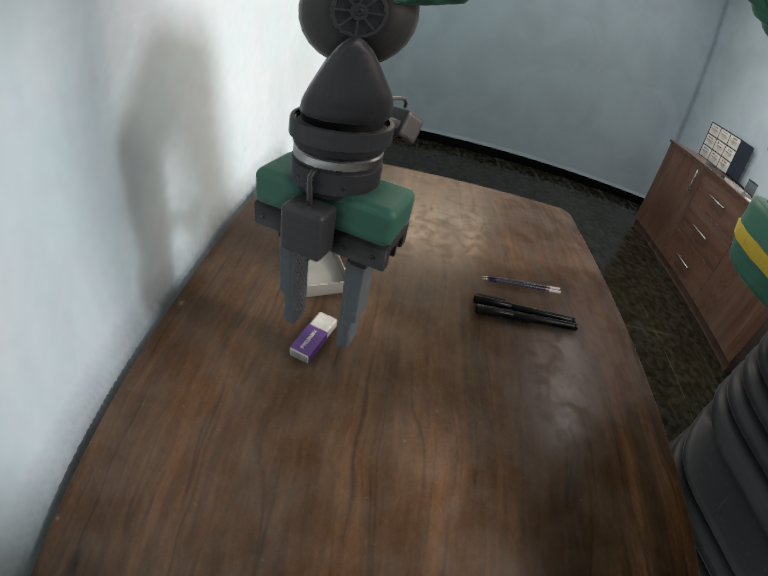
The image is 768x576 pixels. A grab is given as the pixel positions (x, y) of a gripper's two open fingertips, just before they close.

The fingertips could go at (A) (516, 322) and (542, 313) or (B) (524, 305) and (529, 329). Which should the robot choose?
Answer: B

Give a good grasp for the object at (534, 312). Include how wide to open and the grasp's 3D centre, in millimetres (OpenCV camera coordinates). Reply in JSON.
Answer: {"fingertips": [[523, 303], [525, 330]], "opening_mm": 53, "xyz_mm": [182, 37, 490]}

